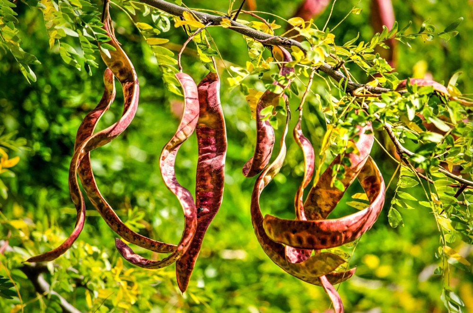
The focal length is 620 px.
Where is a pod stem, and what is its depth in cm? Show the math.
Location: (187, 42)
Opposite edges: (177, 65), (209, 22)
Apparent size = √((209 − 177)² + (65 − 22)²) = 54 px
Real size ≈ 5.4 cm
Distance = focal length × real size / apparent size = 620 × 5.4 / 54 = 62.0 cm
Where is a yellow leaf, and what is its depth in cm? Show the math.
Location: (253, 101)
Opposite edges: (252, 117), (254, 89)
Apparent size = √((254 − 252)² + (117 − 89)²) = 28 px
Real size ≈ 3.2 cm
Distance = focal length × real size / apparent size = 620 × 3.2 / 28 = 70.9 cm
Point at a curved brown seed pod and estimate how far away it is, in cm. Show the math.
Location: (206, 170)
Opposite edges: (183, 291), (217, 76)
Apparent size = √((217 − 183)² + (291 − 76)²) = 218 px
Real size ≈ 21.8 cm
Distance = focal length × real size / apparent size = 620 × 21.8 / 218 = 62.0 cm
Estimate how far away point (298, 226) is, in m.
0.534
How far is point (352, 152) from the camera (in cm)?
58.3
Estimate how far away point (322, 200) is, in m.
0.611
